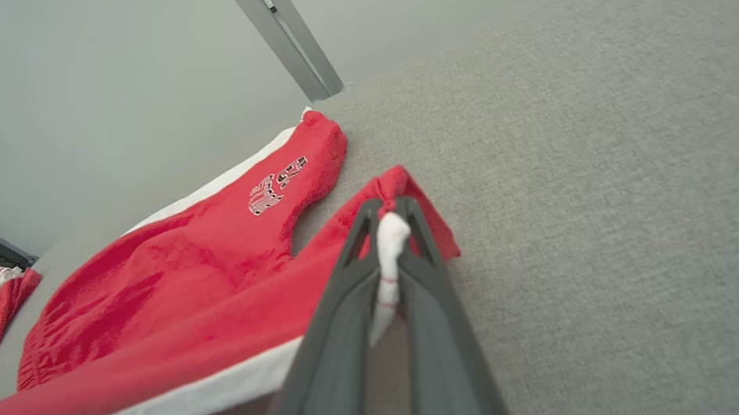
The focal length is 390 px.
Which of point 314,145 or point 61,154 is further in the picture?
point 61,154

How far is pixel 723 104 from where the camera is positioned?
0.19 meters

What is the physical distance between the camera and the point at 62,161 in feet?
2.77

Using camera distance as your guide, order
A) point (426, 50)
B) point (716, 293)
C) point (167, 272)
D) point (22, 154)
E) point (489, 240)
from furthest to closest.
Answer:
point (22, 154) > point (426, 50) > point (167, 272) > point (489, 240) > point (716, 293)

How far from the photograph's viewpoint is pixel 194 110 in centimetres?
76.2

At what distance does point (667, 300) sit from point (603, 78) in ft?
0.49

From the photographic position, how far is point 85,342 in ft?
0.92

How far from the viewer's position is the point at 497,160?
23.4 centimetres

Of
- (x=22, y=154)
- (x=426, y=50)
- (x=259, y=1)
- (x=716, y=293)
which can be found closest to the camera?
(x=716, y=293)

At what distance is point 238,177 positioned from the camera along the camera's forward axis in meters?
0.36

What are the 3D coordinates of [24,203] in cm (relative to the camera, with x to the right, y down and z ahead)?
(-84.6, -0.9, 93.1)

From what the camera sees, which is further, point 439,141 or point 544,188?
point 439,141

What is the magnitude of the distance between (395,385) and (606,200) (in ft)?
0.44

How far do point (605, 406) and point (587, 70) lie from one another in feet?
0.66

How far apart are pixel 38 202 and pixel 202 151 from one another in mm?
469

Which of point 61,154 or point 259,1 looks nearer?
point 259,1

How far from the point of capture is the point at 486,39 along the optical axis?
1.116ft

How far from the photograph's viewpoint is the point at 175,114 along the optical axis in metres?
0.77

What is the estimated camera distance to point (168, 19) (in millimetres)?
634

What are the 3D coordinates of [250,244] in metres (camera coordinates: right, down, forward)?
(-0.082, 0.026, 0.270)

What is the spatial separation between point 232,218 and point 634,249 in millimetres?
263

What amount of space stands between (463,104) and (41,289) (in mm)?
541

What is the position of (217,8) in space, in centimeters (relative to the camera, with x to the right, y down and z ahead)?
(-25.5, -33.6, 62.4)
